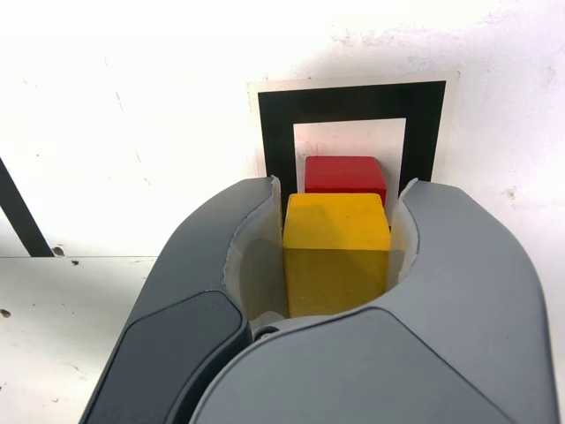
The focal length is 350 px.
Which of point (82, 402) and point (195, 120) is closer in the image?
point (195, 120)

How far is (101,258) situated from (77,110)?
11.1cm

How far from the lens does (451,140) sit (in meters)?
0.191

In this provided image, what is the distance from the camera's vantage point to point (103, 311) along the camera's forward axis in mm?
287

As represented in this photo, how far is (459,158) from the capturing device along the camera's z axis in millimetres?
196

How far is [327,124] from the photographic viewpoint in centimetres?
19.1

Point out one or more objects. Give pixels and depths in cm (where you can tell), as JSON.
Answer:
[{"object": "straight black strip", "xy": [19, 213], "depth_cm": 24.0}, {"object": "red cube", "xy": [344, 173], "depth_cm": 17.7}, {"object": "yellow cube", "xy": [335, 239]}]

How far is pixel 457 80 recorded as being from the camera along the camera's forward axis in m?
0.175

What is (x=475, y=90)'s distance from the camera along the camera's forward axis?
177mm

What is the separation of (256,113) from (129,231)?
12.5cm

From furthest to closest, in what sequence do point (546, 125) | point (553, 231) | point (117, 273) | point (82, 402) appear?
point (82, 402)
point (117, 273)
point (553, 231)
point (546, 125)

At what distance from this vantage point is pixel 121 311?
0.285 meters

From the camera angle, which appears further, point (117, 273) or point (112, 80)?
point (117, 273)

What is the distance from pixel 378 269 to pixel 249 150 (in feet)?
0.369

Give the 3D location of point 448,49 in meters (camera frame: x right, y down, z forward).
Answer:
(0.083, -0.080, 0.168)

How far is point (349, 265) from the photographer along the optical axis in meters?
0.122

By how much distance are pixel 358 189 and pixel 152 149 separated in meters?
0.126

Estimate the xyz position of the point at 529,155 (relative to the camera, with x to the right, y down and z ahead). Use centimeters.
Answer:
(14.0, -3.2, 19.2)
